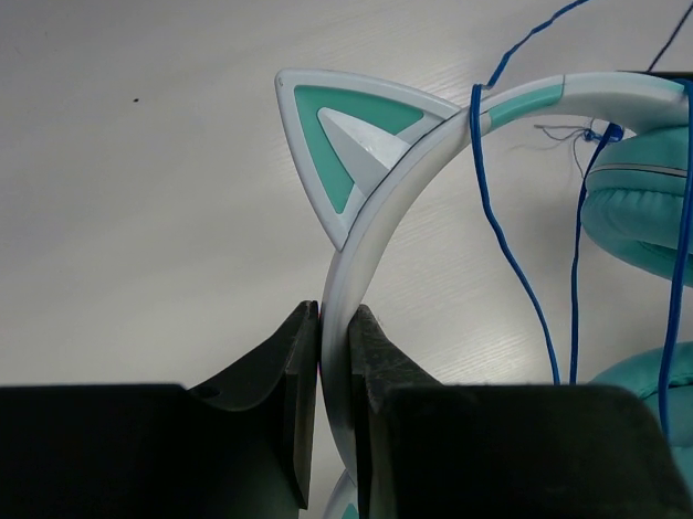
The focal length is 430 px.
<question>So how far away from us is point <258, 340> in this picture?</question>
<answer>~44.3 centimeters</answer>
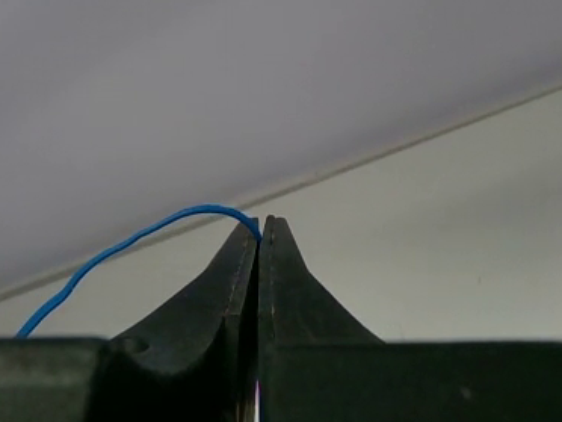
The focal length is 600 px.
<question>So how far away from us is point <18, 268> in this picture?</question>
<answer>~81.3 centimeters</answer>
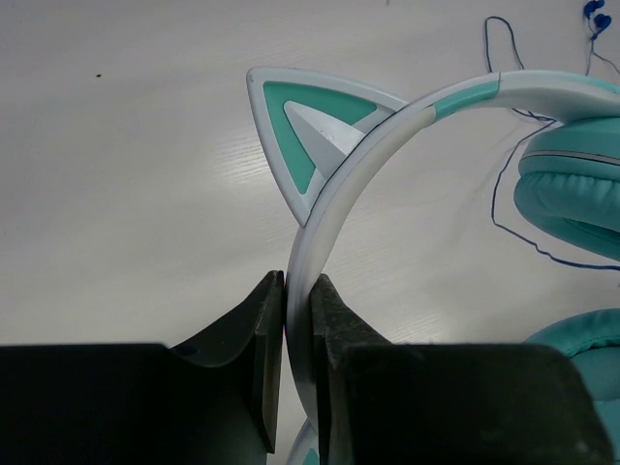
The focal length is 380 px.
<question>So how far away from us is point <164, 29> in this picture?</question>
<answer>~41.3 centimeters</answer>
